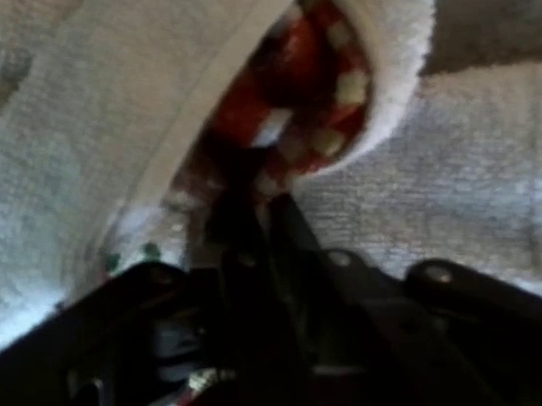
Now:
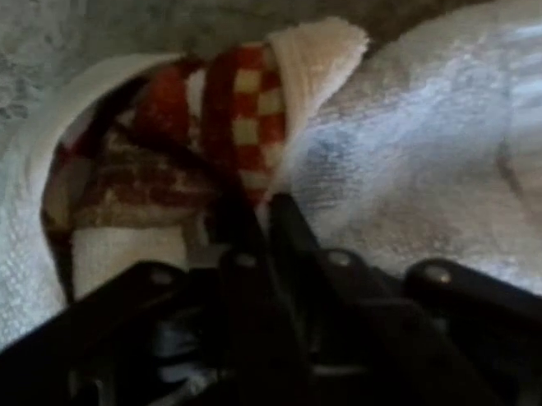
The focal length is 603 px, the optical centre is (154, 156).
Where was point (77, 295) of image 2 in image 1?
moved
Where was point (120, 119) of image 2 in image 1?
moved
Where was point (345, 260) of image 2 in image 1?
on the gripper
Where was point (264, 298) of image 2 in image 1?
on the gripper
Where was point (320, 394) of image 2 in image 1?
on the gripper
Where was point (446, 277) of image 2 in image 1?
on the gripper
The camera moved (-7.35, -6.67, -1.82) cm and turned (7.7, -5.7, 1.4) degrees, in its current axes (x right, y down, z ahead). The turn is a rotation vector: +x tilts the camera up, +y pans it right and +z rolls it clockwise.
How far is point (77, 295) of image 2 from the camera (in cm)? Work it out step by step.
In image 1: it moved, so can't triangulate
Depth by eye: about 14.2 cm
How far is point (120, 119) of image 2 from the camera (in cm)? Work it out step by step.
In image 1: it moved, so can't triangulate
Depth by eye: about 15.7 cm
